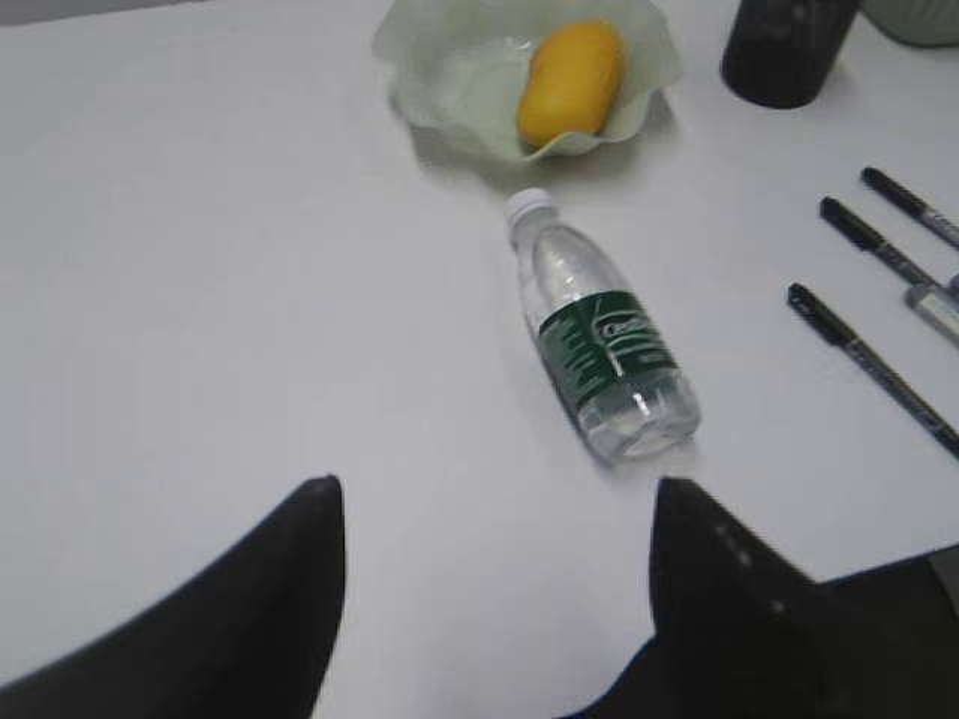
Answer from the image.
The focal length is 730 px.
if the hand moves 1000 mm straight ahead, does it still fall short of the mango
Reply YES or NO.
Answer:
NO
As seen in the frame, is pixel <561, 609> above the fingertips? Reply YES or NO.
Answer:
NO
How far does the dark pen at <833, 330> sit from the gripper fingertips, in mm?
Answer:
383 mm
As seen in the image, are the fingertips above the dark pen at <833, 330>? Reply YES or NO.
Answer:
NO
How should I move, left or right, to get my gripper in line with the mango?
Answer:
right
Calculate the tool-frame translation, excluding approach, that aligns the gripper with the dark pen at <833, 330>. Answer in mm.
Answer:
right 206 mm, down 84 mm
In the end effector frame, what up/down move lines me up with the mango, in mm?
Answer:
up 52 mm
